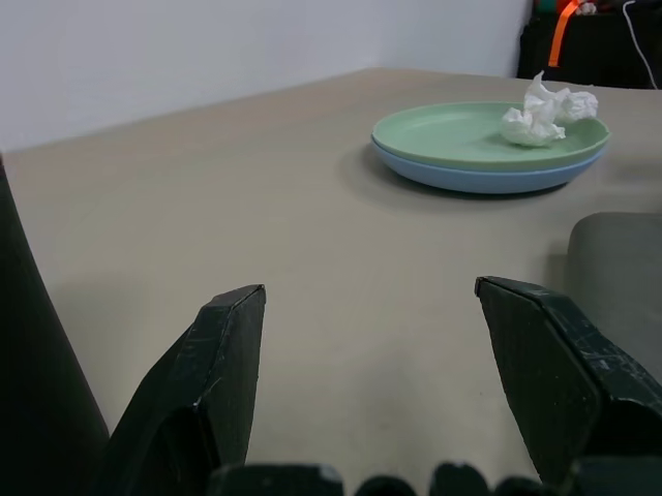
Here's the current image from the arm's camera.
Give the depth of pixel (423, 169) relative to the camera.
1) 9.6 centimeters
2) 29.1 centimeters
3) 5.5 centimeters
4) 16.7 centimeters
2
At what distance from the camera does pixel (545, 196) appear?
1) 56.0 centimeters
2) 29.6 centimeters
2
distance from camera to pixel (561, 104)?
1) 32.5 centimeters
2) 58.2 centimeters
1
What distance is pixel (430, 184) from the camera at?
1) 6.9 centimeters
2) 14.5 centimeters
3) 3.3 centimeters
4) 30.6 centimeters
4
